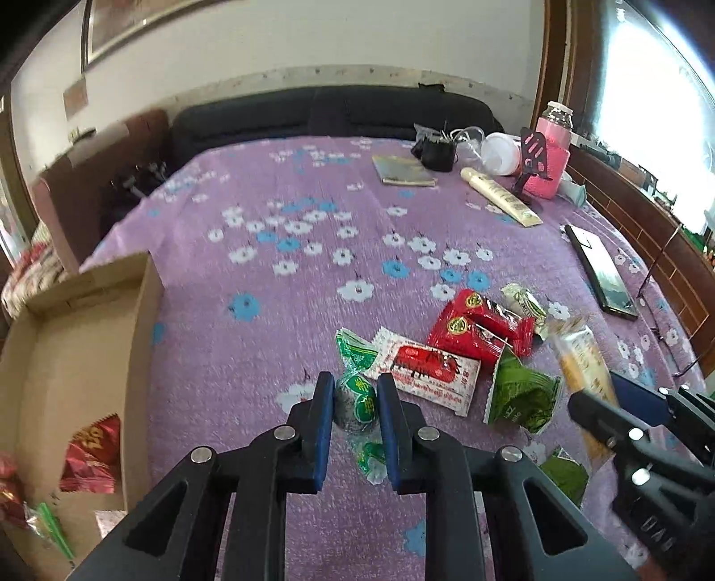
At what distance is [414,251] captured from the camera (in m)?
0.245

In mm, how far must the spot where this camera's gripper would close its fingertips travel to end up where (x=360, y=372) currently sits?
12

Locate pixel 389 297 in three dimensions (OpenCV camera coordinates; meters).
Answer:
(0.027, -0.008, 0.208)

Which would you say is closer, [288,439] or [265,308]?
[288,439]

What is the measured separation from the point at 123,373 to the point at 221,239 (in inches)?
6.45

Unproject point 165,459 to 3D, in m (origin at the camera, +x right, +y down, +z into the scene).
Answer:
(-0.112, 0.090, 0.116)

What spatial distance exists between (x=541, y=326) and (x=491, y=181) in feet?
0.877

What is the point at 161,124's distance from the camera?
41.24 inches

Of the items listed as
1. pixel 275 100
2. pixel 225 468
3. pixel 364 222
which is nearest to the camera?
pixel 225 468

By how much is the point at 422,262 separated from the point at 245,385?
17.5 cm

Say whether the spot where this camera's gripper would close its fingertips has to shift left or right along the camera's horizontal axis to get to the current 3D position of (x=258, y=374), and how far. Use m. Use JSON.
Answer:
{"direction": "left", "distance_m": 0.059}

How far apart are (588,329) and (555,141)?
0.381 meters

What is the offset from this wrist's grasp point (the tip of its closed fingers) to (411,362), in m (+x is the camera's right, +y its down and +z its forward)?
(0.035, -0.002, 0.030)

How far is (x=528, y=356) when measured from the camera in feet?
0.567

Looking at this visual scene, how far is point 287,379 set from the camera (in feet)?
0.527

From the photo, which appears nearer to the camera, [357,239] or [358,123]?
[357,239]

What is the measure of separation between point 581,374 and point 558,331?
30 mm

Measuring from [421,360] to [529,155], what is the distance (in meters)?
0.379

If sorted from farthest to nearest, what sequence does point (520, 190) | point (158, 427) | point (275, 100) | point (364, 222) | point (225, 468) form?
point (275, 100) > point (520, 190) > point (364, 222) > point (158, 427) > point (225, 468)

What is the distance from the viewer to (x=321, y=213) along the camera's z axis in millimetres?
284

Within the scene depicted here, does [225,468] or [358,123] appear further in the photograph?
[358,123]

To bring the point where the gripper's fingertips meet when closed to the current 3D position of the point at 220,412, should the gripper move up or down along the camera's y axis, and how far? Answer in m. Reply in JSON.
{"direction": "down", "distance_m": 0.028}

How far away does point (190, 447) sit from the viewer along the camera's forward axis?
12.5 cm

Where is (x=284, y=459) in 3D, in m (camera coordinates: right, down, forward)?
(-0.020, 0.044, 0.070)

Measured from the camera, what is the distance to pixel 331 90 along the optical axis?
3.449ft

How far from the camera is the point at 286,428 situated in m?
0.080

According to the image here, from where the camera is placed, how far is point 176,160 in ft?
3.637
